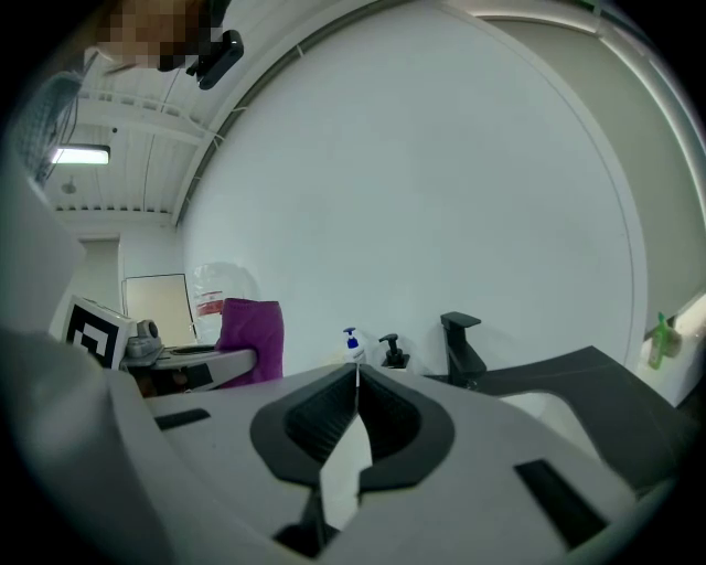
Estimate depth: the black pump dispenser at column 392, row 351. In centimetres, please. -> 43.1 cm
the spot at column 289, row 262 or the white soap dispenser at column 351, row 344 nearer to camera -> the white soap dispenser at column 351, row 344
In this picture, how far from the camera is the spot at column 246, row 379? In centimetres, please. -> 14.4 cm
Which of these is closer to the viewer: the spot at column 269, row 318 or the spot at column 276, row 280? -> the spot at column 269, row 318
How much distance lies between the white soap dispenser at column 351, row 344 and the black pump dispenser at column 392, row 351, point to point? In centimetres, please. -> 11.8 cm
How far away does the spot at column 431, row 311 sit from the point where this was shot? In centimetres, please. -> 40.5 cm
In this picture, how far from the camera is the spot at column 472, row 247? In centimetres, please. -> 34.6 cm
